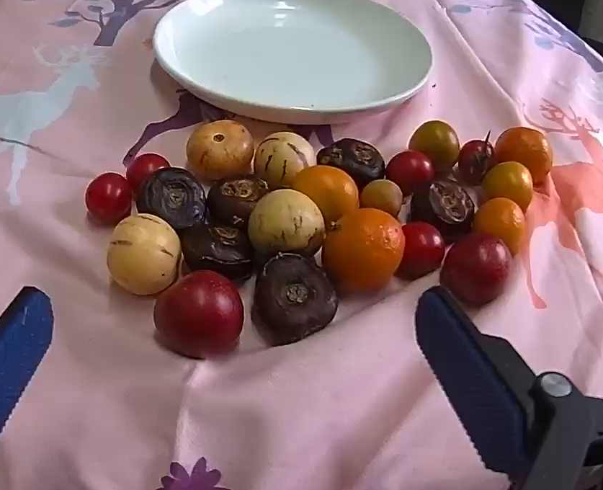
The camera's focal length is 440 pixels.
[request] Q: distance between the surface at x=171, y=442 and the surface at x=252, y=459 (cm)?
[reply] 3.4 cm
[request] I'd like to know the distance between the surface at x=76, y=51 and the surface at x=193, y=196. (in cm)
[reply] 26.4 cm
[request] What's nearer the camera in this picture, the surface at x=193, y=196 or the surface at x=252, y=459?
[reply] The surface at x=252, y=459
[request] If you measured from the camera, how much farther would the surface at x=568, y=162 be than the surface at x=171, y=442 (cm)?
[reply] 16.0 cm
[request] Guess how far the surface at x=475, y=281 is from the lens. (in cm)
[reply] 22.3 cm
